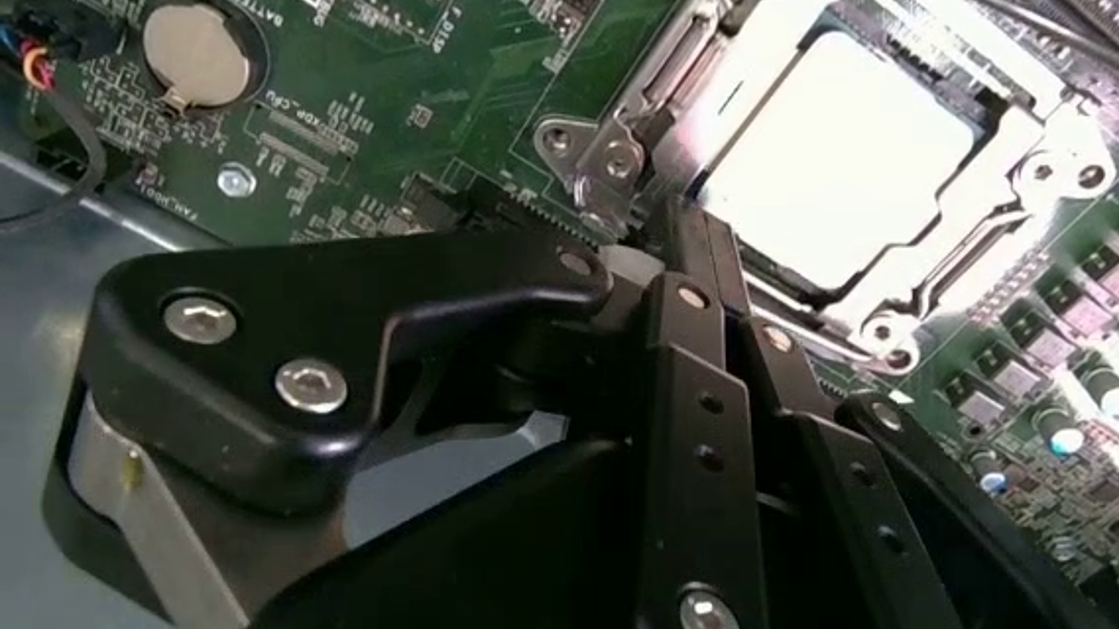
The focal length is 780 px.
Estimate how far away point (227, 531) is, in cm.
6.8
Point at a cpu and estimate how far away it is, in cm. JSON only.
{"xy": [846, 154], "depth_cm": 15.0}
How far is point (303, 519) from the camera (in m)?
0.072
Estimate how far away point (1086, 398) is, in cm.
18.6
